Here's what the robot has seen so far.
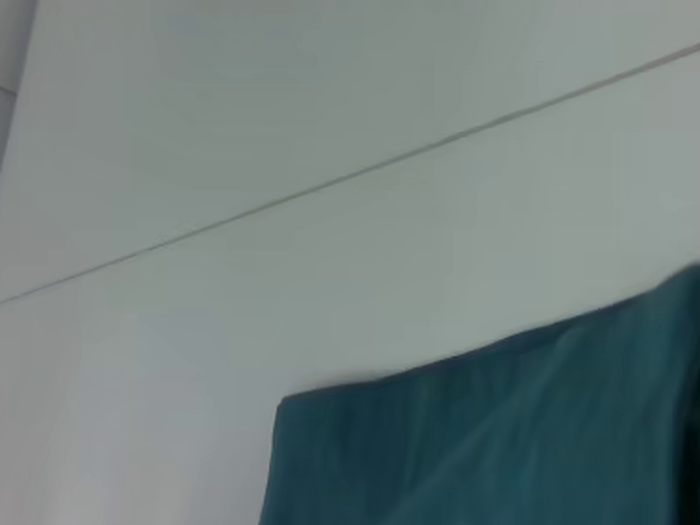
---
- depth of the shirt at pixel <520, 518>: 44.5 cm
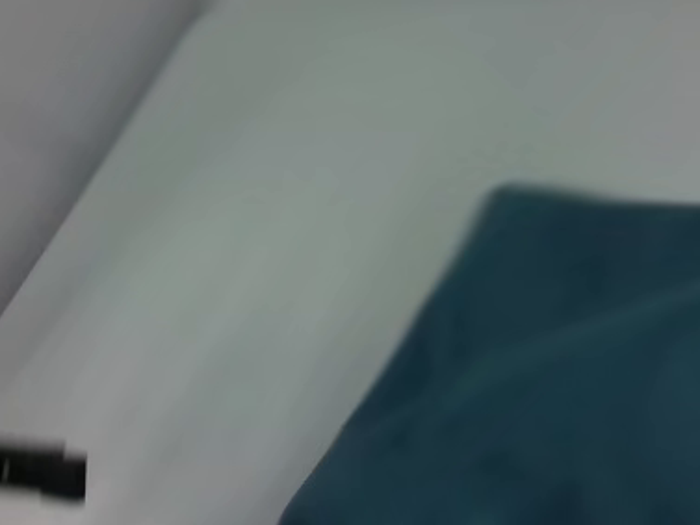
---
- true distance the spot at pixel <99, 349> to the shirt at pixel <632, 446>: 42.6 cm
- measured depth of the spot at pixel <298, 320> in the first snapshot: 59.3 cm
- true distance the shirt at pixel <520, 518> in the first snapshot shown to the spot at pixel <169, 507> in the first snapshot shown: 25.1 cm
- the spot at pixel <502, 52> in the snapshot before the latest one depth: 53.9 cm
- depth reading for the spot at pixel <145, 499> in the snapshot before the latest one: 65.0 cm
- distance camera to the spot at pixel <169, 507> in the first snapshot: 62.9 cm
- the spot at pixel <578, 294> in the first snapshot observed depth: 45.7 cm
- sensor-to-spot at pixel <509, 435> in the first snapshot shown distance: 46.2 cm
